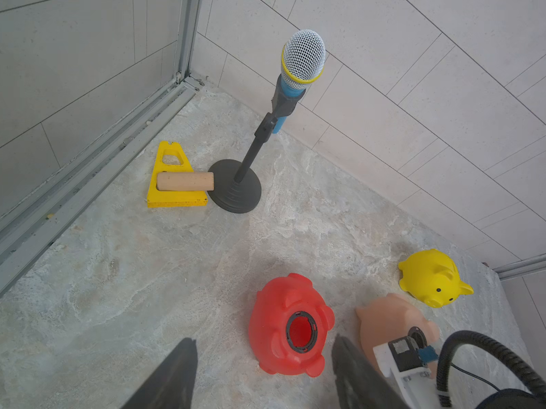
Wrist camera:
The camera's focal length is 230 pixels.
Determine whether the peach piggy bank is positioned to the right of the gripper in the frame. Yes.
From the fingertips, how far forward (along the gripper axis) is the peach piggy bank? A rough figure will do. 199 millimetres.
